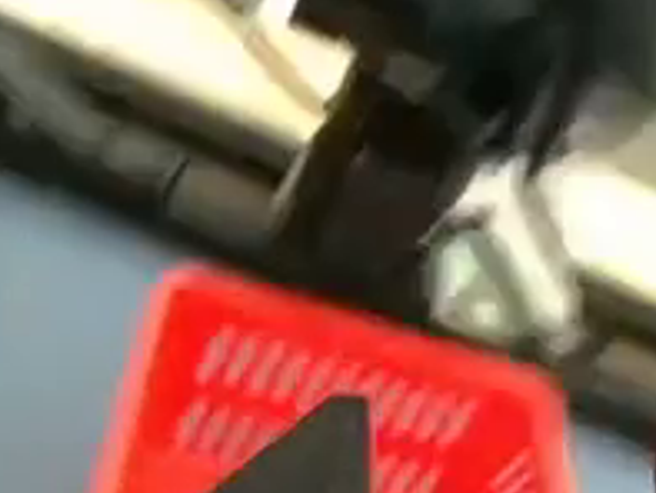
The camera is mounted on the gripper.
In camera coordinates, the spot at pixel <404, 234> has a depth of 0.359 m.
In this image, the spot at pixel <284, 71> is behind the spot at pixel <387, 221> by roughly 0.105 m.
From the viewpoint of this photo, the spot at pixel <138, 294> is 0.350 m away.
Looking through the camera, the spot at pixel <204, 198> is about 0.369 m away.
The spot at pixel <24, 224> is at a depth of 0.356 m.
The distance between the camera and the spot at pixel <64, 301> comes out to 0.336 m.
